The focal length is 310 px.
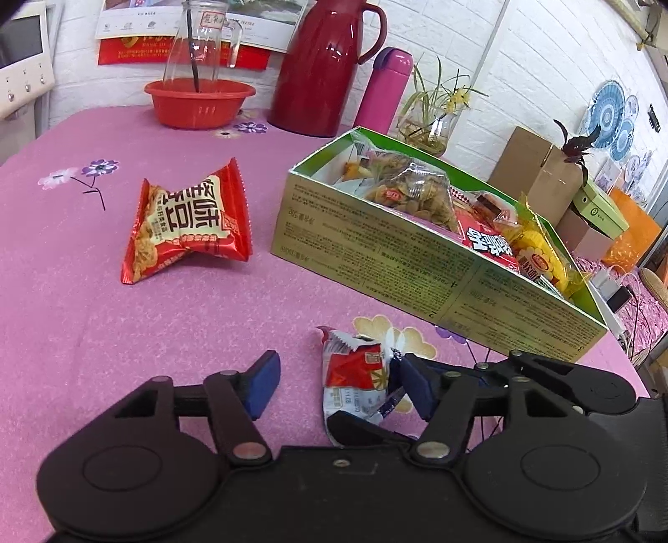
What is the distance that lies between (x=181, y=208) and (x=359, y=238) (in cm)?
11.7

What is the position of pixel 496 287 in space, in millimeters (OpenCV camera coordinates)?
(104, 1, 191)

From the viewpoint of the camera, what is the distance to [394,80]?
427 millimetres

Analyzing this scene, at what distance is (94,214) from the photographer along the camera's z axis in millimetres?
198

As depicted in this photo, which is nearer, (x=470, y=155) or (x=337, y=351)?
(x=337, y=351)

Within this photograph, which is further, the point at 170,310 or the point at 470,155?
the point at 470,155

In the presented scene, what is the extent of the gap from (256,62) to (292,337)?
1.799 feet

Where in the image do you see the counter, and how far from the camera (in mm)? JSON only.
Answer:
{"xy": [84, 293], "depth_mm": 147}

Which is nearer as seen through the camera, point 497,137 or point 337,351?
point 337,351

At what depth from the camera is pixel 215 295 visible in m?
0.18

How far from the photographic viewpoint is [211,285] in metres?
0.19

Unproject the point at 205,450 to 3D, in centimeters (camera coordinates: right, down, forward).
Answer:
(-3.0, 3.5, 5.6)

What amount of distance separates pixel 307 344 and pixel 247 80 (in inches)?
21.90

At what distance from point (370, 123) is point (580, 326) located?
449 millimetres

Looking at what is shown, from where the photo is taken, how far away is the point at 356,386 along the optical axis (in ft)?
0.46

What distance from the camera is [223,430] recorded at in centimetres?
6.4

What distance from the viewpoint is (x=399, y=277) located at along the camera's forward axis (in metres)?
0.21

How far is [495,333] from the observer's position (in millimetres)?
216
